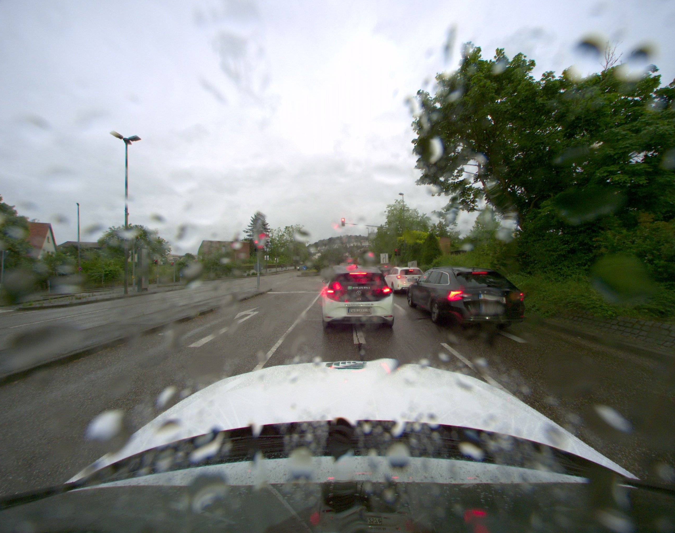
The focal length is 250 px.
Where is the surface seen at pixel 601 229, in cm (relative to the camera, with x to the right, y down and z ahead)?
(844, -117, 793)

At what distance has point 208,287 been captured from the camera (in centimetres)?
2111

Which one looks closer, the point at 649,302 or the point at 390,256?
the point at 649,302

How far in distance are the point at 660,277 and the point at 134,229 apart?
8690 cm

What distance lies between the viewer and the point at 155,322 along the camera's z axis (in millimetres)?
6726

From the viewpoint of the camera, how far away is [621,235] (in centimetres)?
673

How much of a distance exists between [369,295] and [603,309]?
5367 mm

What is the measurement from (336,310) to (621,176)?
8173mm

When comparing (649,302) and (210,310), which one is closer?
(649,302)

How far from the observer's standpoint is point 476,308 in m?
5.44

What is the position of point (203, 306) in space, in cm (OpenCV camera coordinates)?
(-486, 144, 934)

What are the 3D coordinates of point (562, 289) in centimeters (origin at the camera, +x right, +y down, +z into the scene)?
(640, 66, 710)

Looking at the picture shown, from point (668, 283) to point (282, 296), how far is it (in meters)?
12.9

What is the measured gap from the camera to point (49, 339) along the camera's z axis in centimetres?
522

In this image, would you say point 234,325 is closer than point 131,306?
Yes

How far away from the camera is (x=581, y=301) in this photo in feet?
20.5

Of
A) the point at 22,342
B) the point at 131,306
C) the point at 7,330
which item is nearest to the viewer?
the point at 22,342

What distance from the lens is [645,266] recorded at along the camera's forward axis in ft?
19.6

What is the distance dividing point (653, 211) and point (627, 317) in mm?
4424

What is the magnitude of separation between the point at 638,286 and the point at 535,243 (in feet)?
10.5

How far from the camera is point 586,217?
797 cm

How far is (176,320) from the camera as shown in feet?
23.4

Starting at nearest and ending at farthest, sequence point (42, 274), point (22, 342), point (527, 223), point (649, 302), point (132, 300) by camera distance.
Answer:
point (649, 302), point (22, 342), point (527, 223), point (132, 300), point (42, 274)
